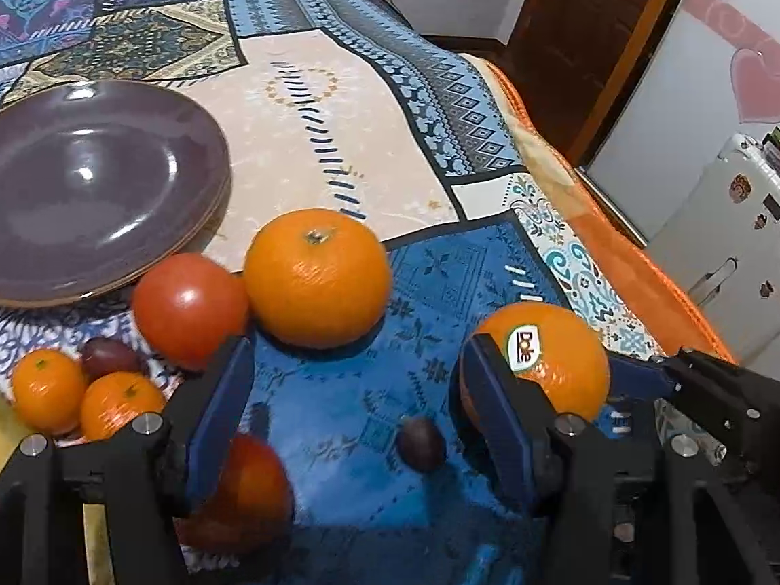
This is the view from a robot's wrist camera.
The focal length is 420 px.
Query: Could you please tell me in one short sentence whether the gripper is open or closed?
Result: The gripper is open.
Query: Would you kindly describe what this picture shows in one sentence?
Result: A gripper reaches over a colourful patterned cloth where orange citrus fruits, red tomato-like fruits and small dark fruits lie near a dark purple plate.
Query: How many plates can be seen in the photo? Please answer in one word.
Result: One
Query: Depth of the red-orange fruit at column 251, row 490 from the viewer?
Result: 0.105m
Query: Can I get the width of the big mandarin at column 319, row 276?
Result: 0.064m
